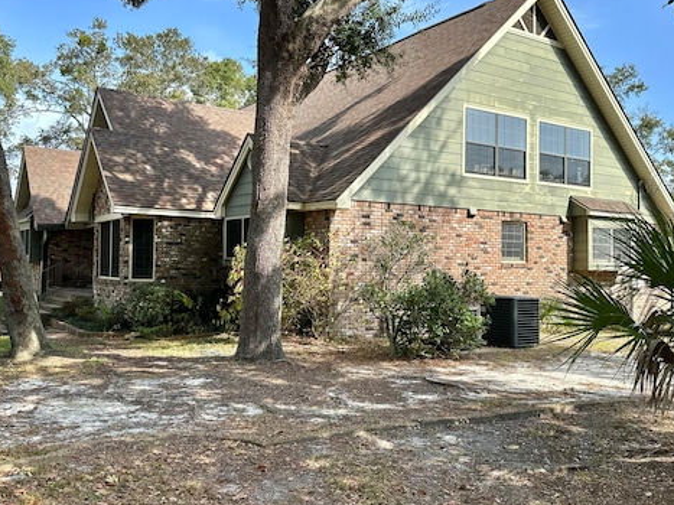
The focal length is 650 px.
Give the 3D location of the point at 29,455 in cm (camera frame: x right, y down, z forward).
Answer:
(-250, 165, 522)

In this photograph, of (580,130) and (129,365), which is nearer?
(129,365)

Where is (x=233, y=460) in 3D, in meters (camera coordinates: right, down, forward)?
(-0.83, 1.67, 5.20)

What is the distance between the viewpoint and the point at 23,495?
4.25m

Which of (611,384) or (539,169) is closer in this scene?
(611,384)

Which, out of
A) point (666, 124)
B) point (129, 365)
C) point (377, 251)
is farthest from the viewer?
point (666, 124)

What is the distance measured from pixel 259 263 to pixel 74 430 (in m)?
4.84

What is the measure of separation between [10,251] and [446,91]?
31.6 ft

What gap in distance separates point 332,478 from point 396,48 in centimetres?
1664

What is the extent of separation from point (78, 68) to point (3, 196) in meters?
25.5

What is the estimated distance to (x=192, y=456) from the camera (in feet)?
17.3

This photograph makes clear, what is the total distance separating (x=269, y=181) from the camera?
34.7 ft

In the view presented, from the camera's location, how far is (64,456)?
513 cm

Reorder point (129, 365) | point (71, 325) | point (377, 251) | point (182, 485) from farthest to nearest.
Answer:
1. point (71, 325)
2. point (377, 251)
3. point (129, 365)
4. point (182, 485)

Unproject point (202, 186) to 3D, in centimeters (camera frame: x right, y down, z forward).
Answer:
(-353, -173, 1685)

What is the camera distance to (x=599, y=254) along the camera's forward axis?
1736 cm

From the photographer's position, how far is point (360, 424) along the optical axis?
6.39 meters

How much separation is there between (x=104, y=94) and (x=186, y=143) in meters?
2.97

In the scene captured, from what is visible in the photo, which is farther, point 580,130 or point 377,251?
point 580,130

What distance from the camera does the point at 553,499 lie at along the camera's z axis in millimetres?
4591

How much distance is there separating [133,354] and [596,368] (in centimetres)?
806

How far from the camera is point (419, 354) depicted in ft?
37.5

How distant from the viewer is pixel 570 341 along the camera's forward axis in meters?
14.9
